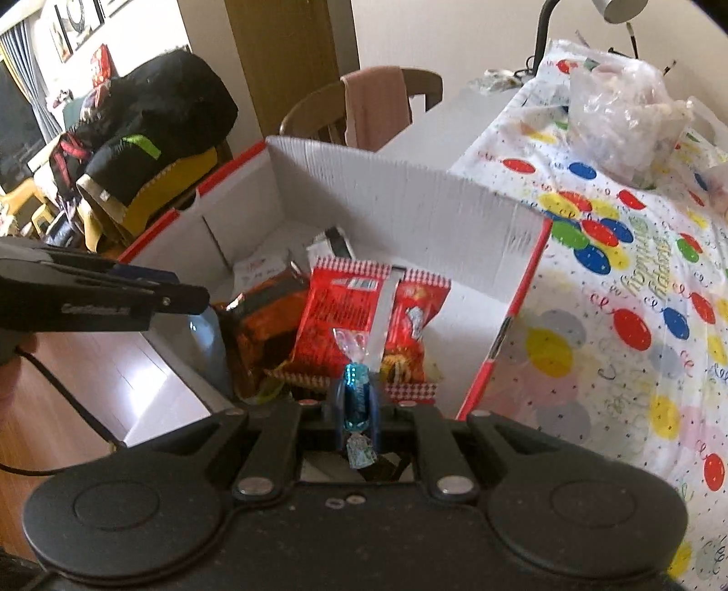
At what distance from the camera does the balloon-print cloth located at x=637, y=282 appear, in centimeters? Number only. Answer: 26.2
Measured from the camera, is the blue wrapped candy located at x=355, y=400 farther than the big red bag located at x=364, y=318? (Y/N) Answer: N
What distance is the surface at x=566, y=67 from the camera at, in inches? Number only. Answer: 19.0
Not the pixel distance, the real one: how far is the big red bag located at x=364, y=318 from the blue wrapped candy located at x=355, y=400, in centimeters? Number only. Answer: 7.5
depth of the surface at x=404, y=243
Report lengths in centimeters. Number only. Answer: 28.9
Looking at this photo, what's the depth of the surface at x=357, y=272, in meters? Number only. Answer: 0.223
